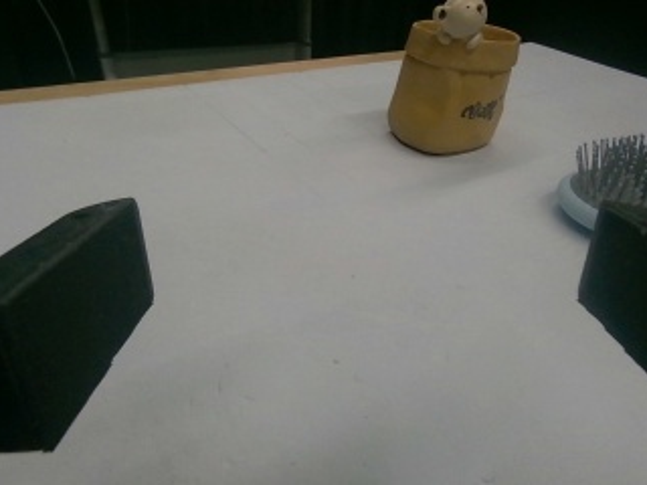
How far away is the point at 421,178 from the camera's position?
28.1cm

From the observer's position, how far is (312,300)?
18.8 centimetres

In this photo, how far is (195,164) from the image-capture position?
280 millimetres

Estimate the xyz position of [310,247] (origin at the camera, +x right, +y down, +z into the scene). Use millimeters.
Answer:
(-6, 3, 217)

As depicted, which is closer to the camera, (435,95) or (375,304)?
(375,304)

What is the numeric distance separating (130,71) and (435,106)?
157.1 centimetres

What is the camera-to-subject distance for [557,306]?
0.630 feet

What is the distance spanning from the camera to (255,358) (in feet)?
0.530

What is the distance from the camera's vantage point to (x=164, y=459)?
5.17 inches

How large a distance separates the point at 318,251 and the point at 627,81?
51.0 cm

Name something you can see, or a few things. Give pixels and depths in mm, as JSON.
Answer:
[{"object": "pot", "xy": [455, 91], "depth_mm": 283}]

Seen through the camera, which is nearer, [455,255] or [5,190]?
[455,255]

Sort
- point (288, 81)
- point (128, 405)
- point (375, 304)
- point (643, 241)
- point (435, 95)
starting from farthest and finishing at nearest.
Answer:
point (288, 81) > point (435, 95) > point (375, 304) > point (128, 405) > point (643, 241)

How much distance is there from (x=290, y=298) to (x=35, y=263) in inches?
5.12

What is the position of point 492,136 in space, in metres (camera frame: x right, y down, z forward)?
(0.129, -0.081, 0.328)

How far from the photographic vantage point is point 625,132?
1.229ft

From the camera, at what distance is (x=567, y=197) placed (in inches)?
9.72

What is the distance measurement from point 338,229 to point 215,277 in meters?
0.070
